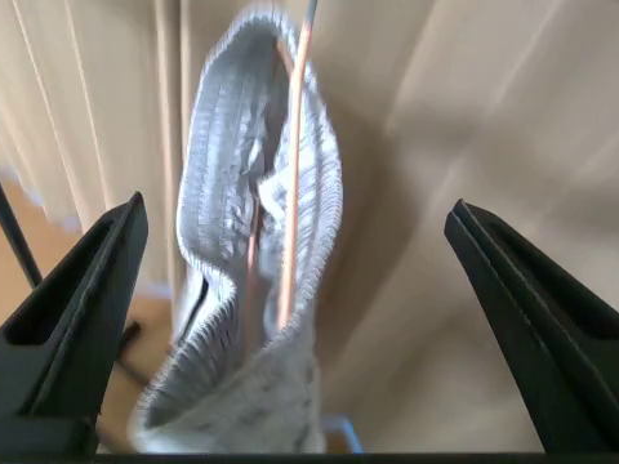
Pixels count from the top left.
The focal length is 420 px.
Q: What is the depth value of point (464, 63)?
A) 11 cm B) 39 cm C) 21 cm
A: B)
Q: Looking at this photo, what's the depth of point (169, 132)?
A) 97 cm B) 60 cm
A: B)
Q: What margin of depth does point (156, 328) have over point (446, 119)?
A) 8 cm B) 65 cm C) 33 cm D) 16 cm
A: B)
